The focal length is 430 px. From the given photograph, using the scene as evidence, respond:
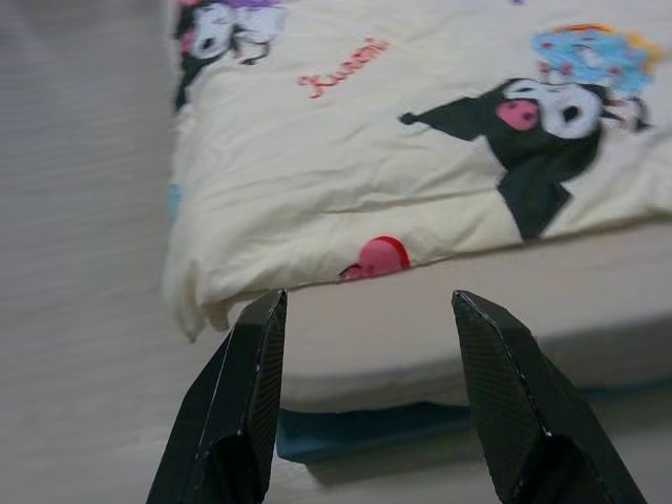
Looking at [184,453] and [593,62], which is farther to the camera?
[593,62]

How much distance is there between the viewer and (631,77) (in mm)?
466

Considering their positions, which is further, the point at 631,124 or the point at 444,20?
the point at 444,20

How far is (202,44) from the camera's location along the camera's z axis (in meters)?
0.565

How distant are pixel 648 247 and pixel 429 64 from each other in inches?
11.83

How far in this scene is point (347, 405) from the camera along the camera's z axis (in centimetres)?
45.0

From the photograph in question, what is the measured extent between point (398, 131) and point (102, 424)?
774 mm

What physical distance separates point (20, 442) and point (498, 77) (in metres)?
1.010

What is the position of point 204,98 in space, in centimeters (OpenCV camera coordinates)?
(-16.8, -19.0, 53.8)

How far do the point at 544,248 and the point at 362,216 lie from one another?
0.182 metres

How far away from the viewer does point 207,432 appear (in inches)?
2.64

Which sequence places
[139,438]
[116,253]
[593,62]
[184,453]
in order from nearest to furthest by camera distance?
[184,453] → [593,62] → [139,438] → [116,253]

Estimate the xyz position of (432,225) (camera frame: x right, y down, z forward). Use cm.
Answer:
(9.2, -2.3, 41.8)

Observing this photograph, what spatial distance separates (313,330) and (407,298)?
96mm

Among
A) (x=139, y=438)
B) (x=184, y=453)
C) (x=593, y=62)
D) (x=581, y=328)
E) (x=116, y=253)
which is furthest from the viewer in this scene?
(x=116, y=253)

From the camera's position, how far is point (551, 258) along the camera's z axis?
16.50 inches

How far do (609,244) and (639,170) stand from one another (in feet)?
0.261

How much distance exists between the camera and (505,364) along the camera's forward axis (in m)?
0.082

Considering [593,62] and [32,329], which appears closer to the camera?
[593,62]

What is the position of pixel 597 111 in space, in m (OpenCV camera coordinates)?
(0.270, -0.142, 0.444)

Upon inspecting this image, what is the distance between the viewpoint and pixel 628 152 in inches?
16.98

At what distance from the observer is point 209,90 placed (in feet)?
1.750

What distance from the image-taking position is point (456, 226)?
0.418 m
